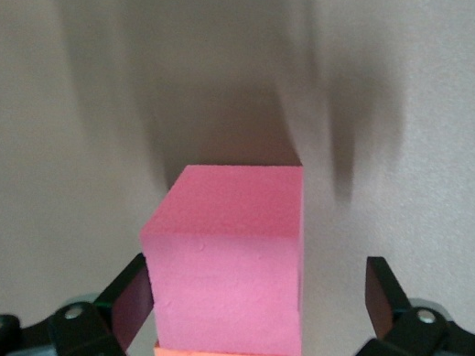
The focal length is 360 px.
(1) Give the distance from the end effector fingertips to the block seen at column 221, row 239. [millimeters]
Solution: Something like 48 mm.
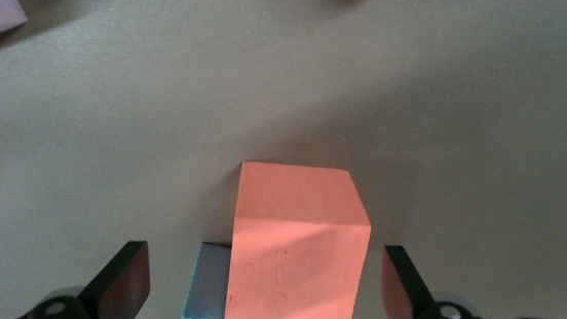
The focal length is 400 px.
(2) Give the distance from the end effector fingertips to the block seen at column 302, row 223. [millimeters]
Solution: Something like 24 mm.
